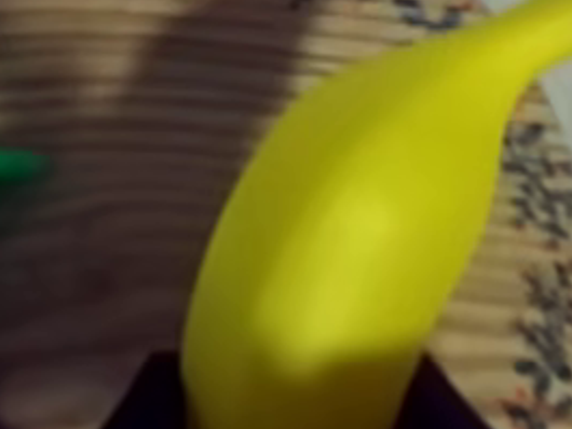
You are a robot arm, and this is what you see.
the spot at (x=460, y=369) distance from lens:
23.7 cm.
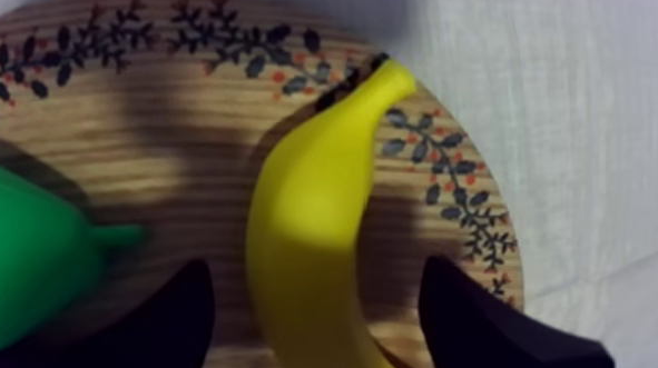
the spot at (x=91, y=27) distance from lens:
12.2 cm.
